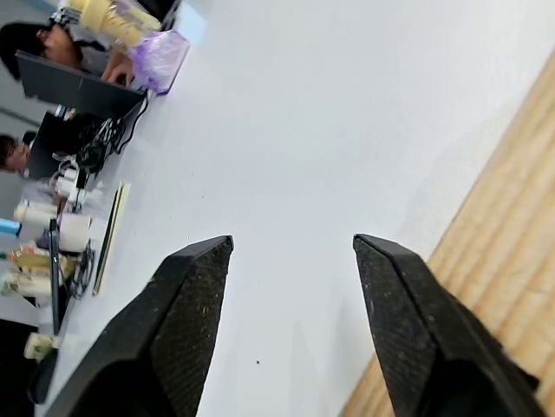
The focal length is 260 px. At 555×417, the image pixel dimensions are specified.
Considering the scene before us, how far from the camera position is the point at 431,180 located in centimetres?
11.3

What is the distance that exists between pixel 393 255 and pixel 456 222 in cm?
4.3

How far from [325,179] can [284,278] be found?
0.06m

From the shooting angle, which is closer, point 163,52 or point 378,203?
point 378,203

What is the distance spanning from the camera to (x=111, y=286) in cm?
39.8

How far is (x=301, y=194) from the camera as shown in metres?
0.17

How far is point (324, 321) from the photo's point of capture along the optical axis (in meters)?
0.13

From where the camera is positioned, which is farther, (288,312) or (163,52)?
(163,52)

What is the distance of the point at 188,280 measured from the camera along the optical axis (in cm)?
6.7

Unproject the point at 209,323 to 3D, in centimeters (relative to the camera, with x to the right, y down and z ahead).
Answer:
(-2.3, 3.0, 8.0)

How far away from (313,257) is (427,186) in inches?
2.60

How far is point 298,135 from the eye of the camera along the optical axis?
0.611 feet

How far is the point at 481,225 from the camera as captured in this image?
0.09 metres

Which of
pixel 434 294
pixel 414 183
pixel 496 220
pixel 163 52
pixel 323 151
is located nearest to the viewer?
pixel 434 294

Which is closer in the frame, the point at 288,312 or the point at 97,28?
the point at 288,312

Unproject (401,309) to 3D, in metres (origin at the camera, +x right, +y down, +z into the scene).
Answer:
(0.028, 0.021, 0.064)

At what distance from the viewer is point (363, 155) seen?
143 mm

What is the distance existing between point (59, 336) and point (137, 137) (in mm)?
459

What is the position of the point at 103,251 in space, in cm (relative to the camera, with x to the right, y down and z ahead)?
(-34.4, 5.1, 50.0)

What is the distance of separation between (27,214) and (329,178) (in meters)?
1.32

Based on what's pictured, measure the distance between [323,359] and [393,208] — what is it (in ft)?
0.26

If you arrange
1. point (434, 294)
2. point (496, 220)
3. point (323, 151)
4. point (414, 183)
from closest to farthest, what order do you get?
point (434, 294) → point (496, 220) → point (414, 183) → point (323, 151)

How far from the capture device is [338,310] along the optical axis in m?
0.13
